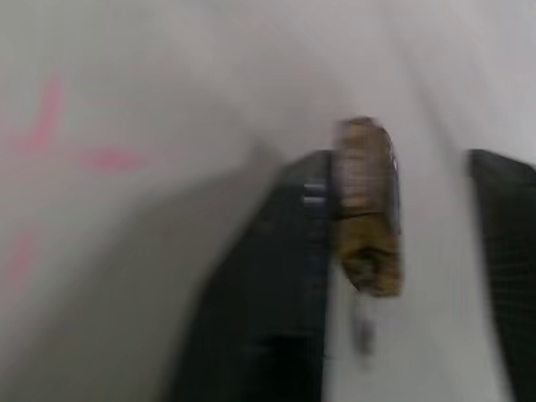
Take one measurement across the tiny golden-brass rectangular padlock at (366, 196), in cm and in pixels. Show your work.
Real span ≈ 3.4 cm
Edge pixels: (364, 117), (369, 293)
Apparent span = sqrt((369 - 364)^2 + (293 - 117)^2) = 176 px
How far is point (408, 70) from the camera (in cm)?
17.0
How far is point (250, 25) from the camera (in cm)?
10.8
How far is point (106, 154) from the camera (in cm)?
7.2
